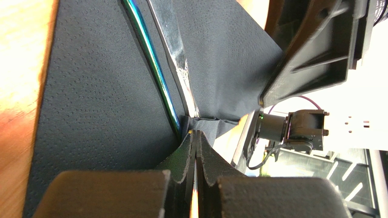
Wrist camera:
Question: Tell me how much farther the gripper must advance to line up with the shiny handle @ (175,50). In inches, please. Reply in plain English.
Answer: Estimated 0.7 inches.

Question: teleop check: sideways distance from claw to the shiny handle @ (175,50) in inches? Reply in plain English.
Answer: Looks like 0.5 inches left.

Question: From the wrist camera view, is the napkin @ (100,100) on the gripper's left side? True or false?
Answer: True.

